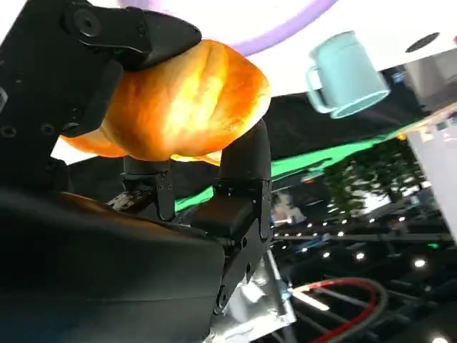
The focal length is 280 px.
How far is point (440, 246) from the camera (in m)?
3.83
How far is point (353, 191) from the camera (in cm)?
404.1
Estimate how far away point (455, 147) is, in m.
2.15
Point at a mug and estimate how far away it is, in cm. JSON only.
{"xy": [353, 85], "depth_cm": 35.8}
